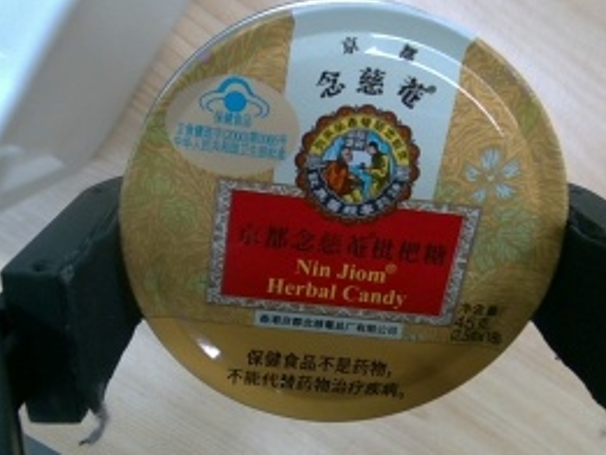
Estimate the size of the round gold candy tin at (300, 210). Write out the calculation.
Physical size: about 6.8 cm
Edges: (121, 210), (565, 210)
Apparent size = 565 - 121 = 444 px
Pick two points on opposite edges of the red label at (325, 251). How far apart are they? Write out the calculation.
Physical size: about 3.6 cm
Edges: (223, 244), (456, 262)
Apparent size = sqrt((456 - 223)^2 + (262 - 244)^2) = 234 px
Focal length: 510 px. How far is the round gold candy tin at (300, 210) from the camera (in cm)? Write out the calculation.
Depth = focal length * physical size / apparent size = 510 * 6.8 / 444 = 7.8 cm
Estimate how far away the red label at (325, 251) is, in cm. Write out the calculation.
Depth = focal length * physical size / apparent size = 510 * 3.6 / 234 = 7.8 cm
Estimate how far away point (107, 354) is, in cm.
7.7
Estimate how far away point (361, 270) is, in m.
0.078
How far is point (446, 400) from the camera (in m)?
0.254
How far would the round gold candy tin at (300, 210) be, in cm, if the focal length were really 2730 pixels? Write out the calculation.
Depth = focal length * physical size / apparent size = 2730 * 6.8 / 444 = 41.8 cm
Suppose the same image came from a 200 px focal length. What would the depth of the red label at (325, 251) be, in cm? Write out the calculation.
Depth = focal length * physical size / apparent size = 200 * 3.6 / 234 = 3.1 cm
